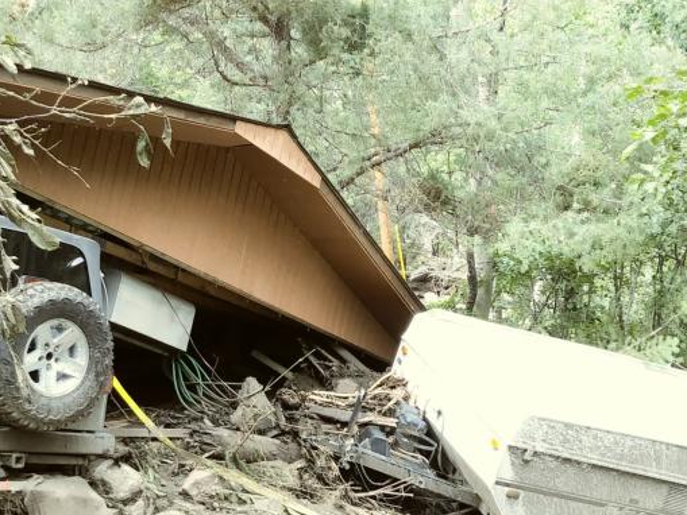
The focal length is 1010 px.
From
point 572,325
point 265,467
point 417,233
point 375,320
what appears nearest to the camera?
point 265,467

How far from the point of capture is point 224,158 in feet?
34.5

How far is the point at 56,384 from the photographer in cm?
665

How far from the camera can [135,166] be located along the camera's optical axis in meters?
9.66

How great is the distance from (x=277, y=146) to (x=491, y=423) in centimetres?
346

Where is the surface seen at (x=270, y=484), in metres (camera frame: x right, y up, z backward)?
(-0.63, -1.96, -8.66)

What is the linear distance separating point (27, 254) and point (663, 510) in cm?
523

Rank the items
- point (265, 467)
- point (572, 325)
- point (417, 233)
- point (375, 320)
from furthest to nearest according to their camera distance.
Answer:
point (417, 233) → point (572, 325) → point (375, 320) → point (265, 467)

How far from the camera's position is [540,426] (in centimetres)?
772

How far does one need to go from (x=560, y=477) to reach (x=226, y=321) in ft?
17.9

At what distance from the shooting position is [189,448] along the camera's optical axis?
912cm

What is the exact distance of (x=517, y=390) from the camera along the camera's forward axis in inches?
327

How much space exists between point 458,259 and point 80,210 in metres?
13.0

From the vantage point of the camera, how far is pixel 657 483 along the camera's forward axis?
7.88 meters

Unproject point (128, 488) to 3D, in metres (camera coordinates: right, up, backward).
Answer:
(-1.65, -1.78, -7.68)

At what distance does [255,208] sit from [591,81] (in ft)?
18.4

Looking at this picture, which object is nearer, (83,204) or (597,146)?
(83,204)

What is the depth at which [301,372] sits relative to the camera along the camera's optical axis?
11890 millimetres

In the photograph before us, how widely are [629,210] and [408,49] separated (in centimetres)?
370

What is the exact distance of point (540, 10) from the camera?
17822 millimetres

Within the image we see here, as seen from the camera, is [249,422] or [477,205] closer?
[249,422]

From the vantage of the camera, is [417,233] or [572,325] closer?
[572,325]

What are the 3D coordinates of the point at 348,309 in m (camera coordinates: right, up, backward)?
(0.06, -0.65, -12.55)
